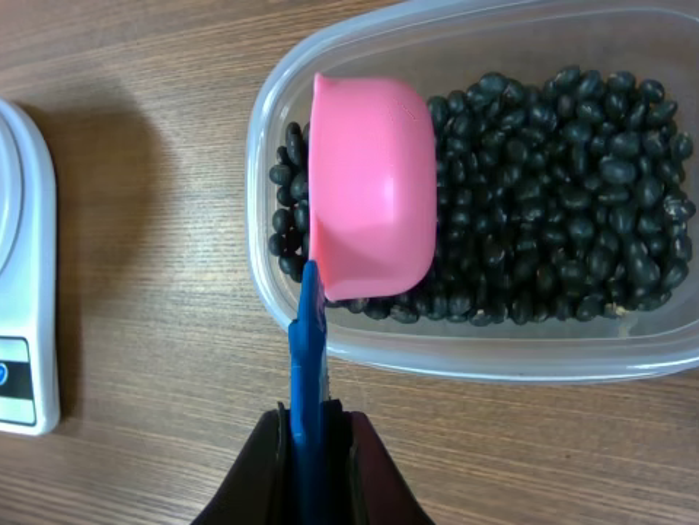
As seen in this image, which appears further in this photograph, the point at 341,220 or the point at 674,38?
the point at 674,38

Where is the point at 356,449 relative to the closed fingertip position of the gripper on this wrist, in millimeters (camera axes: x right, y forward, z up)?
(8, -20, 5)

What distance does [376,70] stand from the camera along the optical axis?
0.577ft

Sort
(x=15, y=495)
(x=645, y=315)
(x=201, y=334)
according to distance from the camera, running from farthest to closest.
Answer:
(x=15, y=495), (x=201, y=334), (x=645, y=315)

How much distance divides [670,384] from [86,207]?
316mm

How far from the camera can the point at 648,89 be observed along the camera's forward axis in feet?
0.56

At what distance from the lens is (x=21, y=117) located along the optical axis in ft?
0.92

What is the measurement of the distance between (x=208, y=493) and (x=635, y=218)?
242 mm

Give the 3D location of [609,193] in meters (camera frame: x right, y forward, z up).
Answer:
(0.094, 0.177, 0.025)

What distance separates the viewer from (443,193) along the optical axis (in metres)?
0.20

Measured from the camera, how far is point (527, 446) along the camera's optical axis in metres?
0.21

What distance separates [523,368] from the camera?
14.4cm

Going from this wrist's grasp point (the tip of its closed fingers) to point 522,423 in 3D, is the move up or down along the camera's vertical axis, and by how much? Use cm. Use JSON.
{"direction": "down", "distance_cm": 3.5}

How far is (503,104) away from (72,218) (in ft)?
0.85

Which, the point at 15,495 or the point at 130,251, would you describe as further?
the point at 15,495

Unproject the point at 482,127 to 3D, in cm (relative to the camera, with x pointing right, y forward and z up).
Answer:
(5.3, 19.2, 5.4)

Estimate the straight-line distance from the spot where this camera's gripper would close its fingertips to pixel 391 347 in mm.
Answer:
66

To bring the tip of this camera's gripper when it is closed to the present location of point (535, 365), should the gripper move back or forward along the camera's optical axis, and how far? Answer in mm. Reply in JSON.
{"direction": "forward", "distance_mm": 48}

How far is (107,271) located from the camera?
0.28 meters

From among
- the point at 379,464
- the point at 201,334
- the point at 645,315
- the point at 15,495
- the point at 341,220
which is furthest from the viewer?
the point at 15,495

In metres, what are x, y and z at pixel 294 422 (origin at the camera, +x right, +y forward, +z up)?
(-0.009, 0.078, -0.027)

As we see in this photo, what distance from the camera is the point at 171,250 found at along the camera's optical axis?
0.27m

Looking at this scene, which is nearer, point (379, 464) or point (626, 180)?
point (379, 464)

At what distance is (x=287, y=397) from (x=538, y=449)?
0.388 ft

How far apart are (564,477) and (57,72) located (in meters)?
0.37

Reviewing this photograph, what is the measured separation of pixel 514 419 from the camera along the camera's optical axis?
20.9 cm

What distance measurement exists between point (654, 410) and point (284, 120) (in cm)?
18.4
